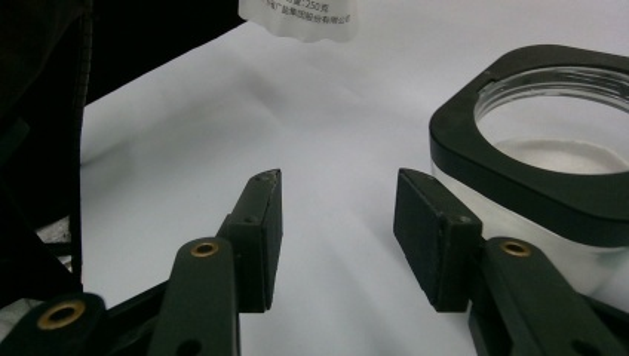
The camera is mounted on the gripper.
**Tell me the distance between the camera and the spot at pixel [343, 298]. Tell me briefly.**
0.172 m.

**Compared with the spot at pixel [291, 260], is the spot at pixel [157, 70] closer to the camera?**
No.

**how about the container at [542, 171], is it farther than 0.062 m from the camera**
Yes.

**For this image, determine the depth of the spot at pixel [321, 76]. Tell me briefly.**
Looks like 0.321 m.

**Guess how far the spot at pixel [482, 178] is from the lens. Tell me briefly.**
About 0.109 m.

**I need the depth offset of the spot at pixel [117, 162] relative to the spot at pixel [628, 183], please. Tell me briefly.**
My estimate is 0.231 m.

